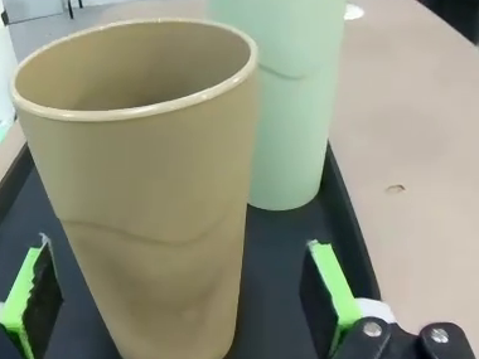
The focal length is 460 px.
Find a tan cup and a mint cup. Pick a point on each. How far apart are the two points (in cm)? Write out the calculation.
Tan cup: pixel (139, 110), depth ≈ 11.8 cm
Mint cup: pixel (288, 3), depth ≈ 22.3 cm
Difference across the image ≈ 9.1 cm
Depth difference = 22.3 - 11.8 = 10.5 cm
Distance = sqrt(difference across the image^2 + depth difference^2) = sqrt(9.1^2 + 10.5^2) = 13.9 cm
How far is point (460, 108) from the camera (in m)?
0.407
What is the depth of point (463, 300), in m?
0.222
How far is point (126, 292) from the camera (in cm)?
16.7
